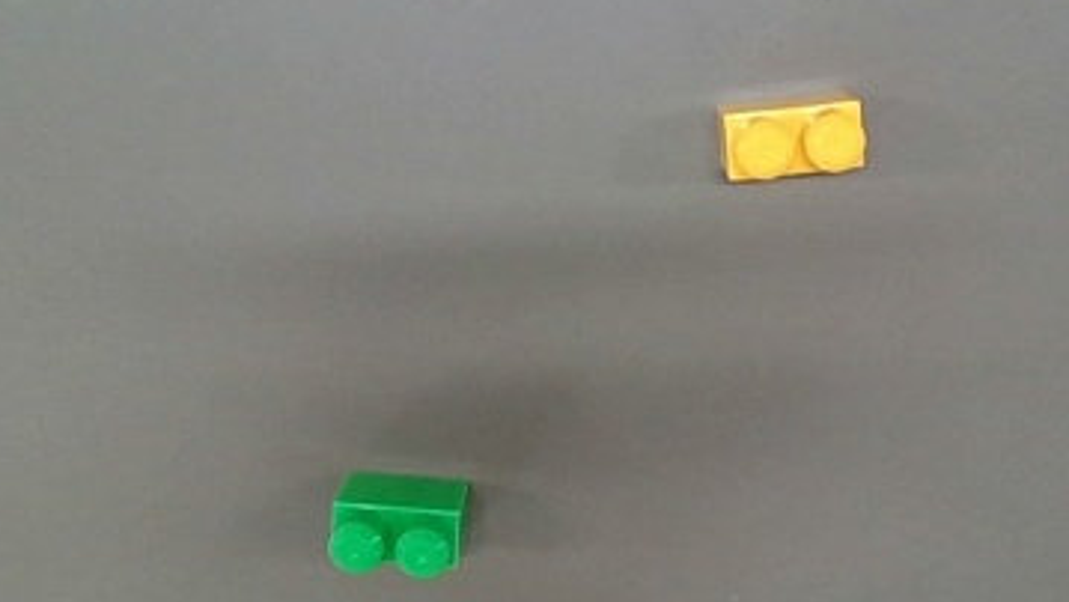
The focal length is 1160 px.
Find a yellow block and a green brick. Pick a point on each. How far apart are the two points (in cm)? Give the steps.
Yellow block: at (796, 141), depth ≈ 52.4 cm
Green brick: at (400, 520), depth ≈ 56.7 cm
Difference across the image ≈ 26.1 cm
Depth difference = 56.7 - 52.4 = 4.3 cm
Total distance = √(difference across the image² + depth difference²) = √(26.1² + 4.3²) = 26.5 cm
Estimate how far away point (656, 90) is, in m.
0.557
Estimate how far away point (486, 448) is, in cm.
59.7
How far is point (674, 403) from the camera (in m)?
0.593
